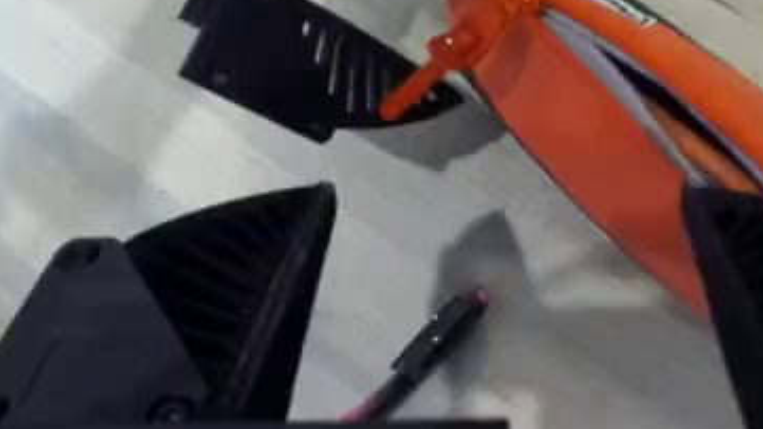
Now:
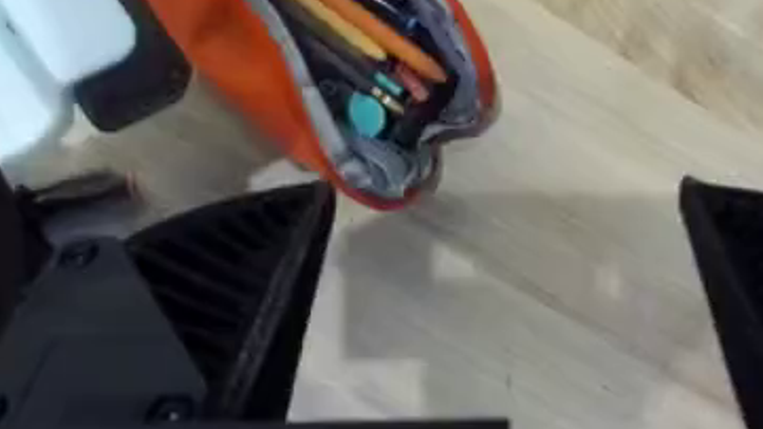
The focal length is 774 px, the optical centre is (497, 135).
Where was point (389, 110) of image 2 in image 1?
out of view
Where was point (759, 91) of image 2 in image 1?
out of view
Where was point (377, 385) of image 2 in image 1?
out of view
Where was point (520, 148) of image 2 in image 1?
out of view
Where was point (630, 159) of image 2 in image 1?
out of view
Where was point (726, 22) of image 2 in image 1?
out of view
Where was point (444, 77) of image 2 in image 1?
out of view
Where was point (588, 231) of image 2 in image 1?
out of view
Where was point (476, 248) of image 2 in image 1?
out of view
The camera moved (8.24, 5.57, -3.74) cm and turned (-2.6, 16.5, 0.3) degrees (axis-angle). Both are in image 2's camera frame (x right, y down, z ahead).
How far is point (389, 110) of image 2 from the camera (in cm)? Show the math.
Same point in image 1: out of view, so can't triangulate
Depth by eye ≈ 37.6 cm
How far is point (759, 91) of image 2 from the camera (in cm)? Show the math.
Same point in image 1: out of view, so can't triangulate
Depth by eye ≈ 43.3 cm
